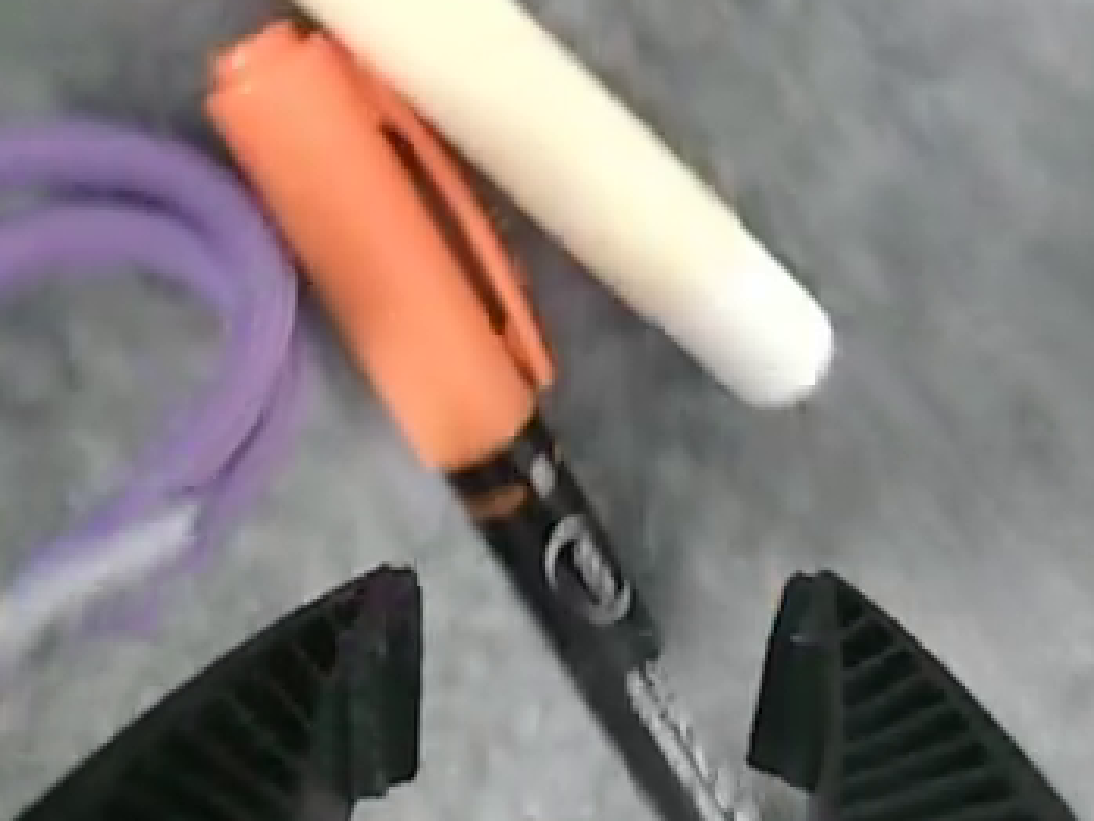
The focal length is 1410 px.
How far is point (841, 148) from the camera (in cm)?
12.7
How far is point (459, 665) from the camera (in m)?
0.14
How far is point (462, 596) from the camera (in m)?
0.14
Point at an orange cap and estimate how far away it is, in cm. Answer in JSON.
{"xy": [377, 214], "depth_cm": 12.6}
